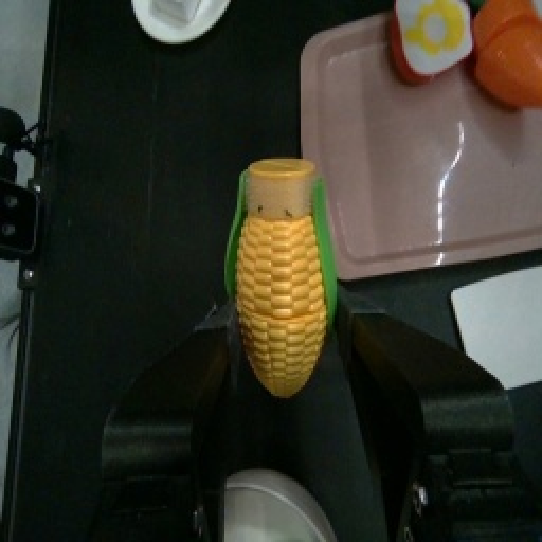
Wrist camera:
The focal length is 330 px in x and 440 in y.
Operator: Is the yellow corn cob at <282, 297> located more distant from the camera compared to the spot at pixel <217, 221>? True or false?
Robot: False.
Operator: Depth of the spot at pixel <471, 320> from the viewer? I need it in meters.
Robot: 0.220 m.
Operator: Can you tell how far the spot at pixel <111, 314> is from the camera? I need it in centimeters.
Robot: 26.4 cm.
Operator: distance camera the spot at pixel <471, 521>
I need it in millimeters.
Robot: 64 mm.
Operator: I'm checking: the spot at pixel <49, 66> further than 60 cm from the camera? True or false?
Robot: False.
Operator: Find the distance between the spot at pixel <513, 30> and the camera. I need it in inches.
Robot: 8.4 in.
